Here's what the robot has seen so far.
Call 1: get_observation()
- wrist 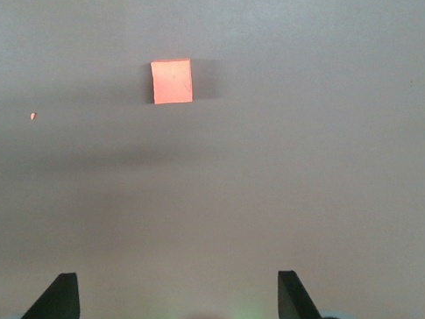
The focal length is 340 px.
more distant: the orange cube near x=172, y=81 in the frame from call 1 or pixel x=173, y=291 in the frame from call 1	pixel x=173, y=291 in the frame from call 1
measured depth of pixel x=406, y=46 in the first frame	557 millimeters
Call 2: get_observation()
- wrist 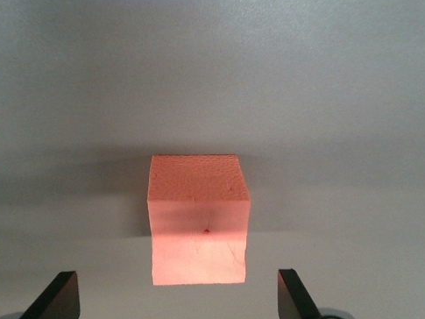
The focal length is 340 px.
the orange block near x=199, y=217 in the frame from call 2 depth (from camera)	191 millimeters
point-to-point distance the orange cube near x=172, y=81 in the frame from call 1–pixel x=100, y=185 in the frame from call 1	248 millimeters
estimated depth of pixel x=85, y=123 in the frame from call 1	585 millimeters
